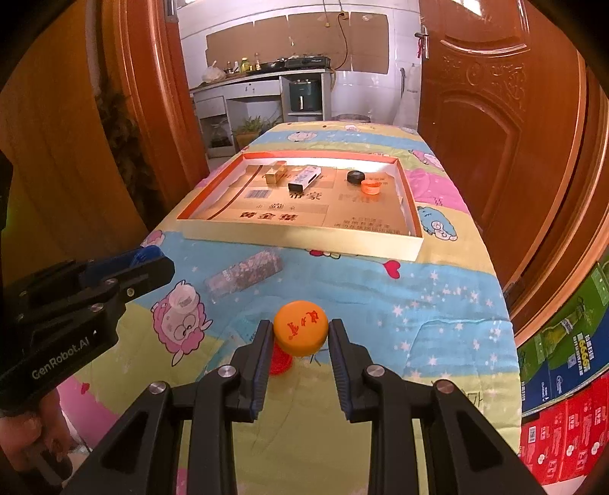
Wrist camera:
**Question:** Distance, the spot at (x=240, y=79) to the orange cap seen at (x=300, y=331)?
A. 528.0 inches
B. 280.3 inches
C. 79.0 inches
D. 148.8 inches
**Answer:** C.

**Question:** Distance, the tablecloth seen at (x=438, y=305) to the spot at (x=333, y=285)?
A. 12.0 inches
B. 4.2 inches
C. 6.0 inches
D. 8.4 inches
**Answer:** B.

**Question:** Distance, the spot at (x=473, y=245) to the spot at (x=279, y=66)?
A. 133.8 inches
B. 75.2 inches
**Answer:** B.

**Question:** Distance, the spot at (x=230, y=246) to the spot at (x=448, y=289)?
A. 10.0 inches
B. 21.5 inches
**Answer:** A.

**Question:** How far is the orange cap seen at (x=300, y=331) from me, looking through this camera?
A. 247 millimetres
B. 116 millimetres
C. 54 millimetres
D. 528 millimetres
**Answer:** B.

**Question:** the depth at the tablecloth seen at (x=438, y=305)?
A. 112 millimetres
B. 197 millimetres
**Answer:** B.

